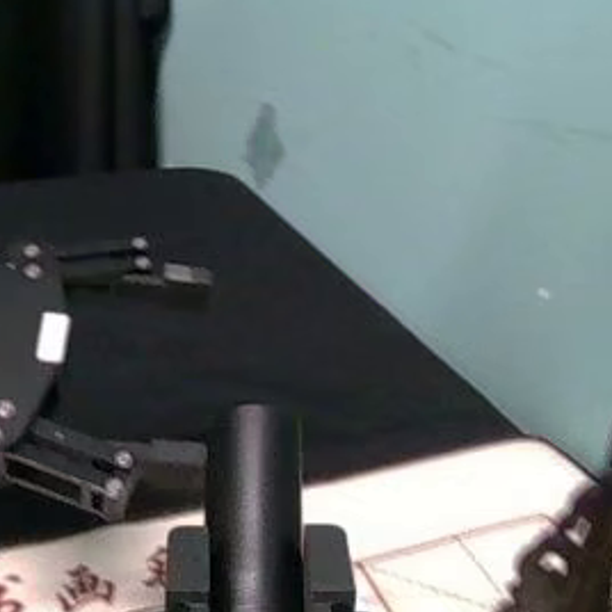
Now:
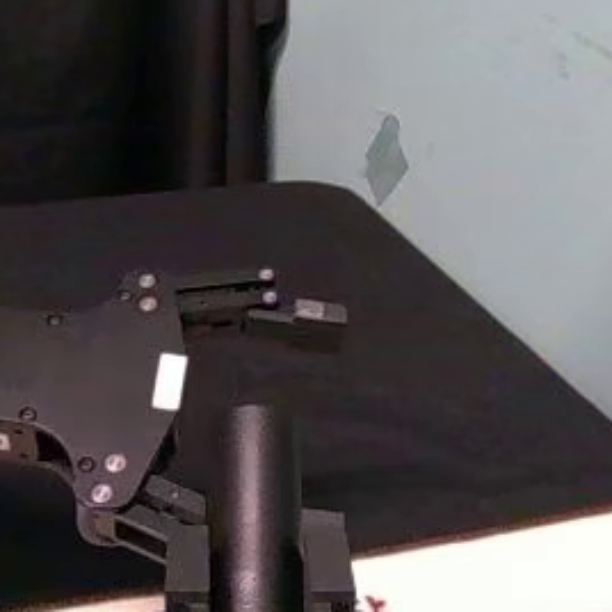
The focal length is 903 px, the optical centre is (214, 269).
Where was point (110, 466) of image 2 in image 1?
[0, 412]
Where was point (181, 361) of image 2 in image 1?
[63, 320]
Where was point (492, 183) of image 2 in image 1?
[357, 166]
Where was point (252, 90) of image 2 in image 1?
[140, 80]
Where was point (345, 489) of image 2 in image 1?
hidden
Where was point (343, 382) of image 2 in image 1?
[223, 349]
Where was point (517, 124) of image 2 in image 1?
[377, 111]
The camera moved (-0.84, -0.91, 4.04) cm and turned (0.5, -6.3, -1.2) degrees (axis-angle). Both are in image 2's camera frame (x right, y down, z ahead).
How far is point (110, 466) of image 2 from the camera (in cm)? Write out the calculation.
Match in image 1: (0, 412)
Lens distortion: small
With the camera's turn undone = (0, 412) rotated by (-0.5, 6.3, 1.2) degrees = (99, 414)
Shift in y = 414 - 466 = -52 px
Pixels from centre = 414 - 269 = 145 px
Depth = (focal length * move down - pixels from centre * move ahead) / shift = (903 * (-0.91) - 145 * 4.04) / (-52) = (-821.73 - 585.8) / (-52) = -1407.53 / (-52) = 27.1 cm
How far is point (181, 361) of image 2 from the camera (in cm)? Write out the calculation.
Match in image 1: (63, 320)
Lens distortion: small
With the camera's turn undone = (63, 320) rotated by (-0.5, 6.3, 1.2) degrees = (162, 325)
Shift in y = 325 - 361 = -36 px
Pixels from centre = 325 - 269 = 56 px
Depth = (focal length * move down - pixels from centre * move ahead) / shift = (903 * (-0.91) - 56 * 4.04) / (-36) = (-821.73 - 226.24) / (-36) = -1047.97 / (-36) = 29.1 cm
